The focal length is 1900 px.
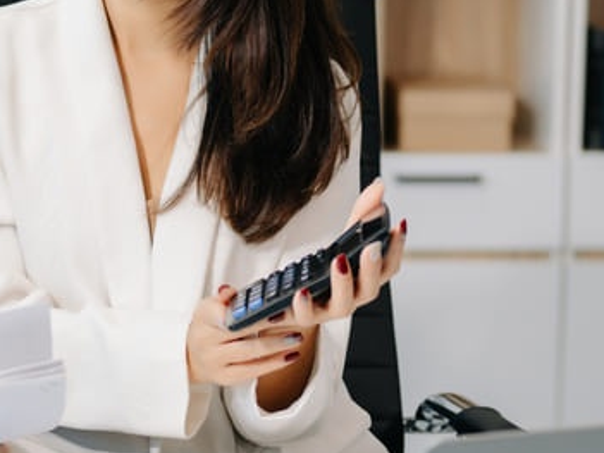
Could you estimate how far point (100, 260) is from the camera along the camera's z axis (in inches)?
73.2

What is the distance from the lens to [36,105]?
187 cm

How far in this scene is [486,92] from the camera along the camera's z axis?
11.8 ft

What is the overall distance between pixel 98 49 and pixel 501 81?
2041mm

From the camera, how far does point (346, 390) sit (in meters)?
2.11

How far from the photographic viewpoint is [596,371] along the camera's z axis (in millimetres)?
3606

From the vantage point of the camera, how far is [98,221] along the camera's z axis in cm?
185

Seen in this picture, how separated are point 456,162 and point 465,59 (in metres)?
0.40

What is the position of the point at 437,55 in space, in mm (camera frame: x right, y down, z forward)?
(266, -338, 3842)

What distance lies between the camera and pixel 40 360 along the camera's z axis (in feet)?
4.52

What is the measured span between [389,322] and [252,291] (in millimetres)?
597

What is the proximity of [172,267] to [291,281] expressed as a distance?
333 mm

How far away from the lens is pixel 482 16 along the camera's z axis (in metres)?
3.85

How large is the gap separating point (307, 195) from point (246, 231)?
8 cm

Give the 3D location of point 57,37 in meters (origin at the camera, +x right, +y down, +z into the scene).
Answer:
(-0.25, -0.19, 1.92)

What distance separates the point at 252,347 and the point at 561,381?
1.97 metres

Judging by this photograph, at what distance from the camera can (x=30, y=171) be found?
1865 millimetres

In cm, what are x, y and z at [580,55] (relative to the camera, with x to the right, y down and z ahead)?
(50, -31, 356)
